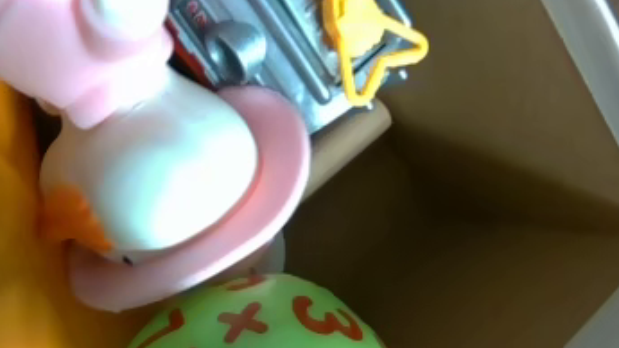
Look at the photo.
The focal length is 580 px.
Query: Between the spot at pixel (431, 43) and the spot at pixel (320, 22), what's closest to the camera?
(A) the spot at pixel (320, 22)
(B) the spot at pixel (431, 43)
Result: A
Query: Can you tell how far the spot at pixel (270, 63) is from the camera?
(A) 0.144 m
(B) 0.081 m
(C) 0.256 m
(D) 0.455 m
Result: A
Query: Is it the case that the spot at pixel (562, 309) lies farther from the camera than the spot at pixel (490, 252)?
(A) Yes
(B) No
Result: B
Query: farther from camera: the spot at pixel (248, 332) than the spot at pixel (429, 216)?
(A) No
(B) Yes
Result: A
